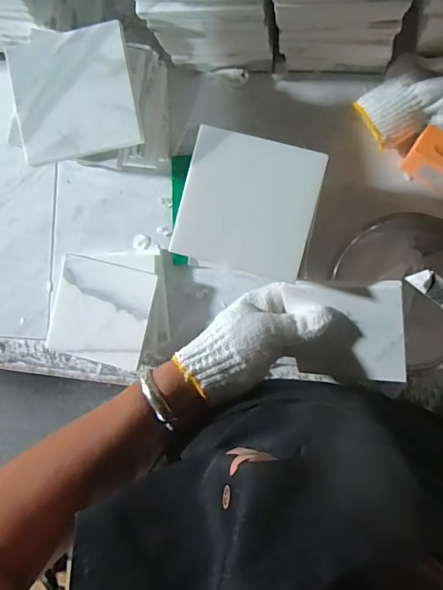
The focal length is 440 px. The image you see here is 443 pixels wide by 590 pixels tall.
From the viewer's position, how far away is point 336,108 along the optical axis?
433 millimetres

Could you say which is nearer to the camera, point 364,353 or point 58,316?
point 364,353

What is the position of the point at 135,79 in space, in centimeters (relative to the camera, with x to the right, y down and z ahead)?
(-7.1, -18.1, 36.7)

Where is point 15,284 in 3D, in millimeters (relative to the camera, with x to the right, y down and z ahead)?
(-224, -13, 509)

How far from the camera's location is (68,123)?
0.373m

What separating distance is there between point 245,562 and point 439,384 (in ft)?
1.129

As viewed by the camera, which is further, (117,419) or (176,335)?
(176,335)

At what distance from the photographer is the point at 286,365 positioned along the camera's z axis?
1.557 feet

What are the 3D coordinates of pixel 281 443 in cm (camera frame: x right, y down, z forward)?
(4.5, 10.7, 31.9)

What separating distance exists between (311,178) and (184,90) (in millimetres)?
218

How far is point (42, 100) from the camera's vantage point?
1.227 feet

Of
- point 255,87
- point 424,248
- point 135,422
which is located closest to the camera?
point 135,422

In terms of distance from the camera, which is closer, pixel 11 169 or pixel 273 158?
pixel 273 158

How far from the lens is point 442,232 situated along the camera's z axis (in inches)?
15.37

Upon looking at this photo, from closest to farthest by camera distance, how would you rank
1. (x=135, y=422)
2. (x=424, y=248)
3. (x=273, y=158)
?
1. (x=273, y=158)
2. (x=135, y=422)
3. (x=424, y=248)

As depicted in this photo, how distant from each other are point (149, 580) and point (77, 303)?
0.310 meters

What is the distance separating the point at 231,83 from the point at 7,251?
11.99 inches

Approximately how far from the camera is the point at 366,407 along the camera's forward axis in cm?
38.2

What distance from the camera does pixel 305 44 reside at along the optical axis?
0.381 m

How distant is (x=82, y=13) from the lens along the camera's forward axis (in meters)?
0.447

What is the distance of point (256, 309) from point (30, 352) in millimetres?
284

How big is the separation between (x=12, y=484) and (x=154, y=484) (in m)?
0.121

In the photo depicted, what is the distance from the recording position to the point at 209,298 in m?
0.472
